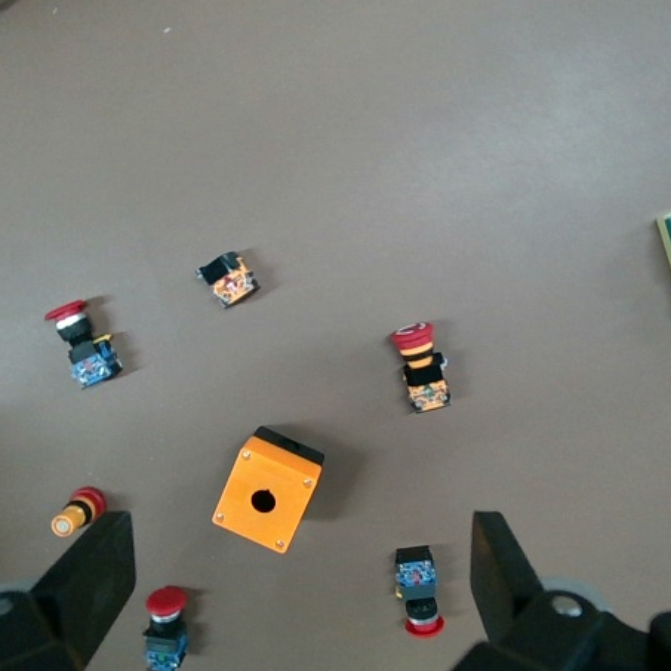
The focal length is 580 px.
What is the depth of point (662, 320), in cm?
50.8
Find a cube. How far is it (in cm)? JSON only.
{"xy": [268, 488], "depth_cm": 49.7}
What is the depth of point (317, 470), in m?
0.511
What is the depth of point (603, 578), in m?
0.551
